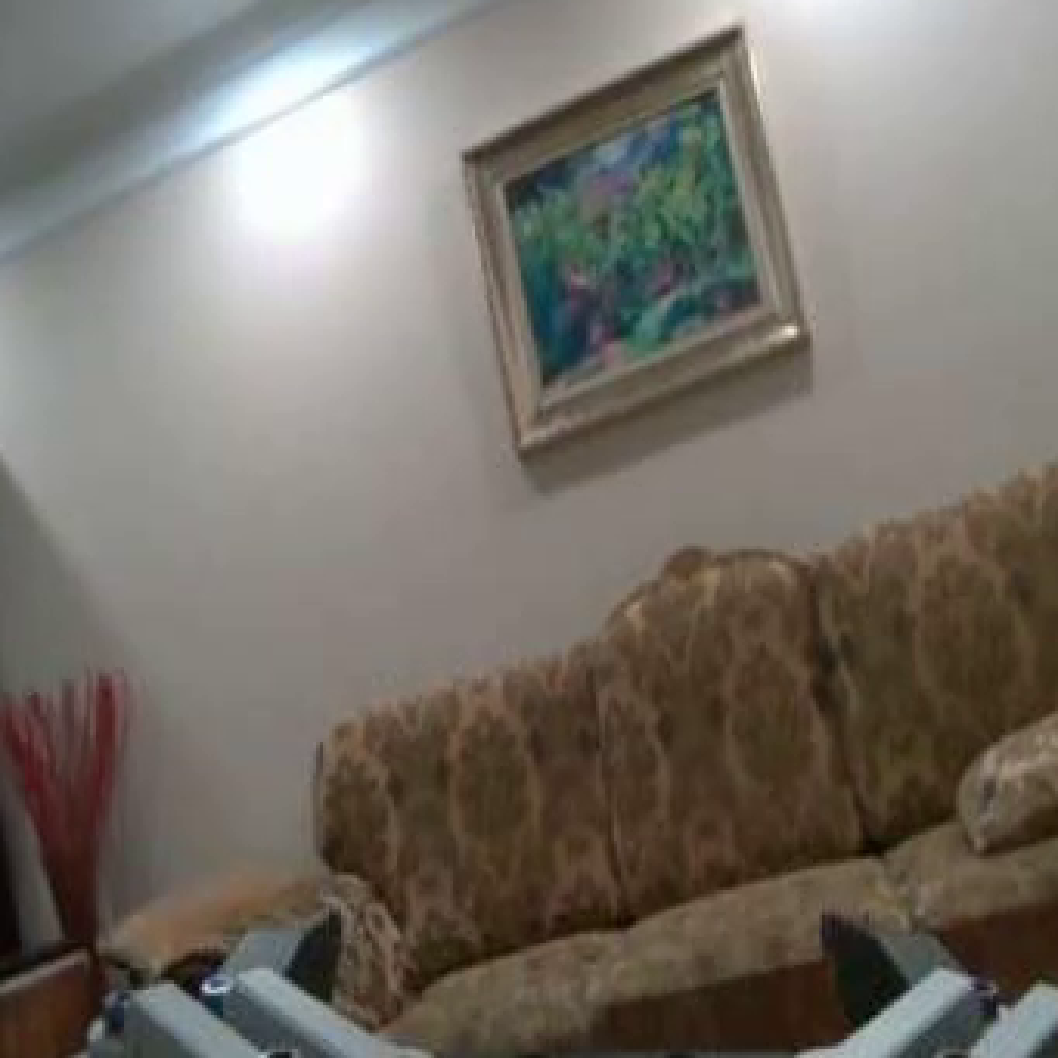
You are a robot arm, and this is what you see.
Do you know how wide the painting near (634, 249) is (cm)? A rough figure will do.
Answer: 78 cm
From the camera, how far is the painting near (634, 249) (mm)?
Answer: Maybe 2717 mm.
